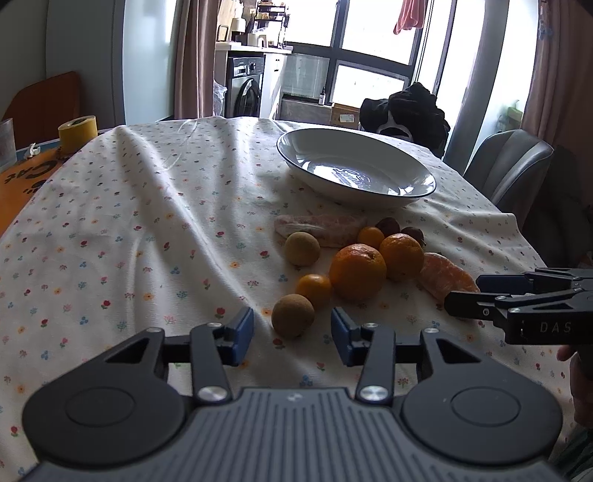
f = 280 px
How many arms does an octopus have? An octopus has eight arms.
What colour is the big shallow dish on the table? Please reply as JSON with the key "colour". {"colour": "white"}
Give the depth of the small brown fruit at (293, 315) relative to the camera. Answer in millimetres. Roughly 159 millimeters
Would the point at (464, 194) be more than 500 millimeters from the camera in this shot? No
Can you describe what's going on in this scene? A dark gripper reaches over a table covered with a patterned cloth, where several round fruits and a few other items are grouped together. A shallow dish sits behind them, and another gripper-like device comes in from the right with part of a hand visible. In the background there are large windows, curtains and a front-loading machine.
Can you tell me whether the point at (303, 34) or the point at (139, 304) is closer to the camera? The point at (139, 304)
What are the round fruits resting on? A cloth-covered table
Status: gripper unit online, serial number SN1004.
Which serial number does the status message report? The status message reports serial number SN1004.
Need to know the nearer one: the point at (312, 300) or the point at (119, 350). The point at (119, 350)
